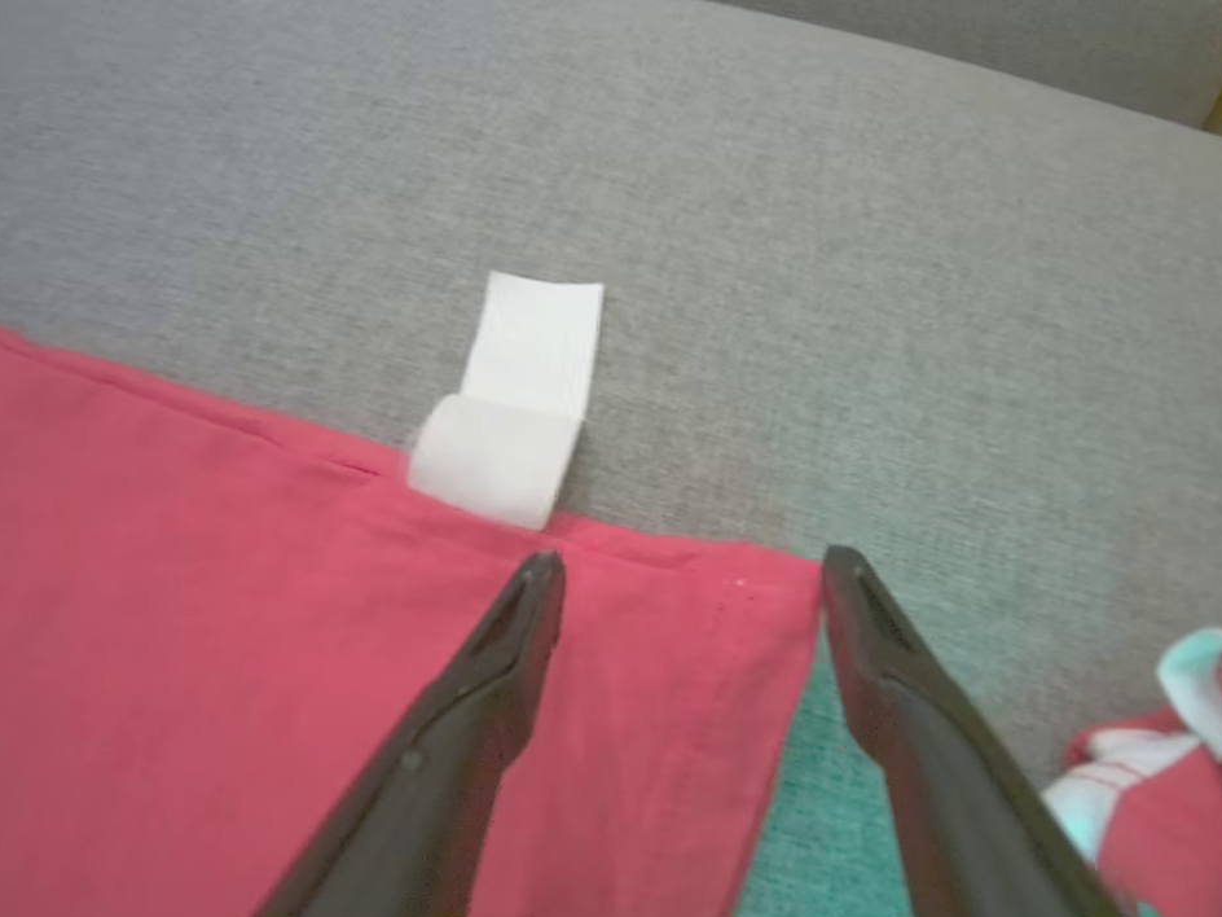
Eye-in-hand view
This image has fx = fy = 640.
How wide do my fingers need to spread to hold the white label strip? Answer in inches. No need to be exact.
1
